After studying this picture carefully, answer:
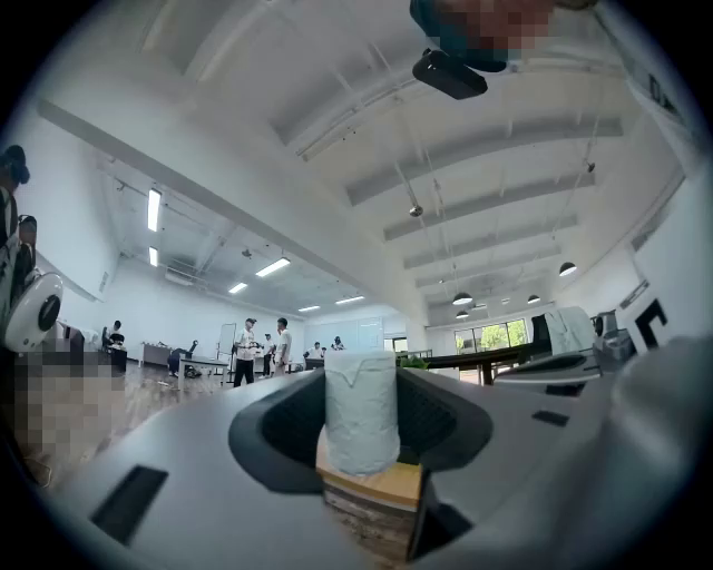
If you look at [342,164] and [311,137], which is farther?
[342,164]

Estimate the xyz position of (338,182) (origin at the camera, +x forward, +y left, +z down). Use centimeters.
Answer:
(261.1, 32.9, -175.4)

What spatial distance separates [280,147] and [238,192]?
984 millimetres

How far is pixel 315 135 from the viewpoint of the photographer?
163.2 cm

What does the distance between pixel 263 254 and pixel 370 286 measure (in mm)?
3084

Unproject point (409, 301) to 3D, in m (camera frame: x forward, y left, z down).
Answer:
(4.984, -1.585, 0.515)

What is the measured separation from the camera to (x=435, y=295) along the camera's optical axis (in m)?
6.564

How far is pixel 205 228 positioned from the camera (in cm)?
287.5

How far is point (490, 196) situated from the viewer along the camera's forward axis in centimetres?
267.3

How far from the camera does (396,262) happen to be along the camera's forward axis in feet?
15.129

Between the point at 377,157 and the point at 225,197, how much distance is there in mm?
2151

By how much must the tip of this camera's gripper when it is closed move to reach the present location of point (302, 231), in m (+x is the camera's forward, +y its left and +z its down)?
(1.651, 0.613, -0.643)

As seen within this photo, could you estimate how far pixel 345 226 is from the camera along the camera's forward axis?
261.4 cm

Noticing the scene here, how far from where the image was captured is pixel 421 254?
4788 mm

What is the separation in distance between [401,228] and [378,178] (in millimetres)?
1489

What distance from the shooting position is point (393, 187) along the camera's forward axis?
2521 mm

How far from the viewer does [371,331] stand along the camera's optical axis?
6075 mm

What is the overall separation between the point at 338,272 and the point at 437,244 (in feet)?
10.651

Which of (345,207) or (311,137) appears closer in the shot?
(311,137)

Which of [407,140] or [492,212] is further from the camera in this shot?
[492,212]

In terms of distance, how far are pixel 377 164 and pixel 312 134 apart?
1096mm

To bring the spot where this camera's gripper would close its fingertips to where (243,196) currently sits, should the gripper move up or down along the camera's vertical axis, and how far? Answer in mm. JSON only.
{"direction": "up", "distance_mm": 810}

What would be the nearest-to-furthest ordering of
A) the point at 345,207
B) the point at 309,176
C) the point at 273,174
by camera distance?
the point at 273,174
the point at 309,176
the point at 345,207

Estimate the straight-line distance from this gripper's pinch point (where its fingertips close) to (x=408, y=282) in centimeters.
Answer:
539.8

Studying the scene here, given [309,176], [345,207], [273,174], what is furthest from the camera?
[345,207]

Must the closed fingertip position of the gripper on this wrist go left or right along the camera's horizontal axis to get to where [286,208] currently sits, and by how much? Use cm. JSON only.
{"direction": "left", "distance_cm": 74.8}

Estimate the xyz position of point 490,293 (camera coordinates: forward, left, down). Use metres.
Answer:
(5.707, -5.331, 0.363)
